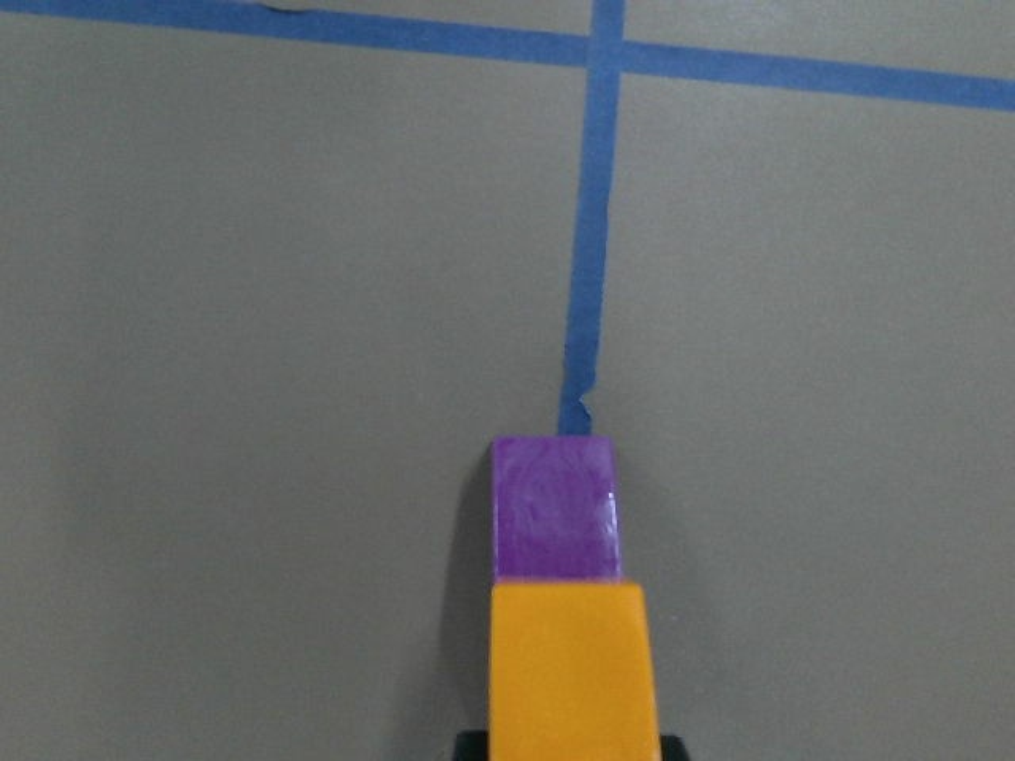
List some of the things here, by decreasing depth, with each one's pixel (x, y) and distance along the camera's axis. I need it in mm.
1. blue tape: [730, 67], 221 mm
2. blue tape: [606, 38], 220 mm
3. blue tape: [417, 35], 218 mm
4. purple block: [555, 509], 185 mm

